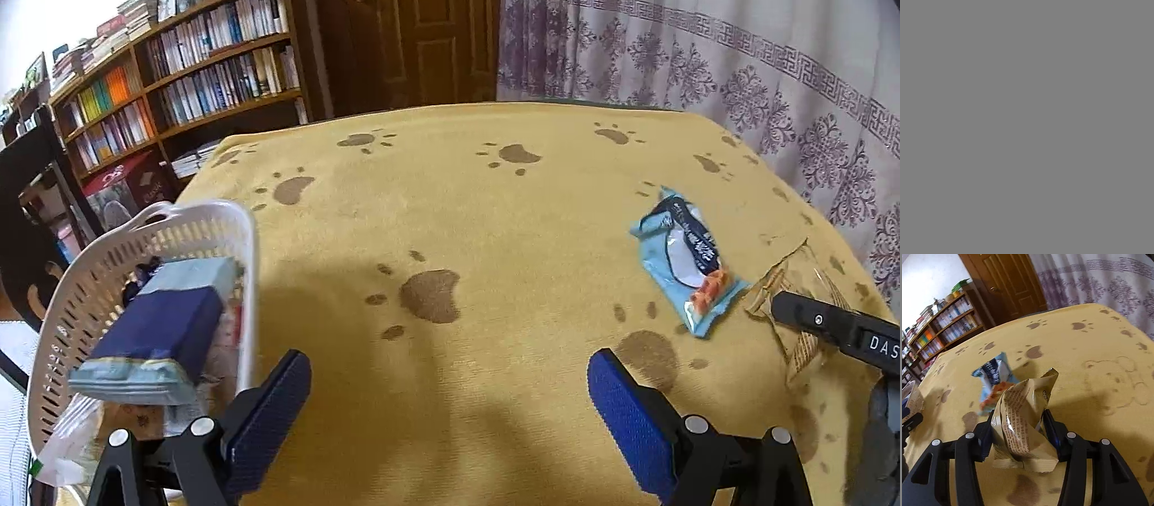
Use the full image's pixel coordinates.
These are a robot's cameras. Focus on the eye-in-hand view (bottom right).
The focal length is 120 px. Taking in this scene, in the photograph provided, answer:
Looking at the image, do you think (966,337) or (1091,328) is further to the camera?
(966,337)

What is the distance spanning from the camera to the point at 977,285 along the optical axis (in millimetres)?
1094

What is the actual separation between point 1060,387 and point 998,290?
63.52 inches

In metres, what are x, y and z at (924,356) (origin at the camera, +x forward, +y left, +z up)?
(1.659, 2.050, 0.487)

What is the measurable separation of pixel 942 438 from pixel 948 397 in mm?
108

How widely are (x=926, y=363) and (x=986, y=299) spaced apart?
5.629ft

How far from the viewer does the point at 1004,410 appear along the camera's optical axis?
80 mm

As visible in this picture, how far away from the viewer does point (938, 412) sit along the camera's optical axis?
8.77 inches

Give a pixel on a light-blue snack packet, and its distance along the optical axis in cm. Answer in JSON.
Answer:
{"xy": [995, 377], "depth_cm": 17.6}

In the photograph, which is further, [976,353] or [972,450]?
[976,353]

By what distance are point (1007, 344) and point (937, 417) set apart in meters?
0.259

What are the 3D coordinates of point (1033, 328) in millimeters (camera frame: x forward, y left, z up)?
(319, -17, 146)

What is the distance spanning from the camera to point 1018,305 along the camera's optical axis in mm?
1366

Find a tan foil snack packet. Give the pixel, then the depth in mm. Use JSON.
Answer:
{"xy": [1021, 412], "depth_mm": 82}

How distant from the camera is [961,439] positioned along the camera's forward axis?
63 mm

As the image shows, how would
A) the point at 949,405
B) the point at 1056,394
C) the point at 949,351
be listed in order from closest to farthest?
1. the point at 1056,394
2. the point at 949,405
3. the point at 949,351

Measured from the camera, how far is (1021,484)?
0.312 feet

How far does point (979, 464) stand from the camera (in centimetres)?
12.3

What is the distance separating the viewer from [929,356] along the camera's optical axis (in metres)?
1.665
